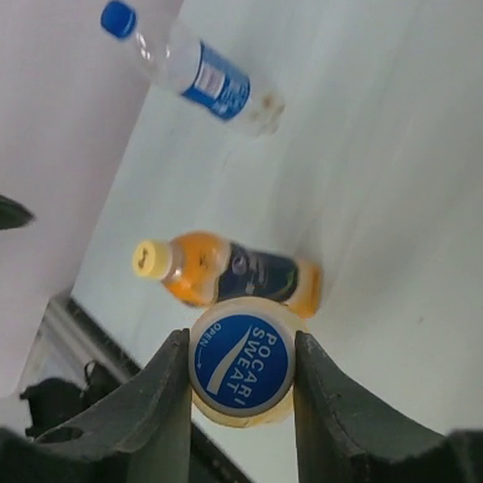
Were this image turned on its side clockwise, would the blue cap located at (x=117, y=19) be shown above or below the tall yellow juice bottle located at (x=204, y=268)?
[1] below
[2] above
[2] above
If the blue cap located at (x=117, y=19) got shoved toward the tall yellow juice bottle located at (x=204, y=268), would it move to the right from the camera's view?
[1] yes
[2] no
[1] yes
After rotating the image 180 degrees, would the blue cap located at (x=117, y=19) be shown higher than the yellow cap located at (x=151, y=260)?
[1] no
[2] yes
[1] no
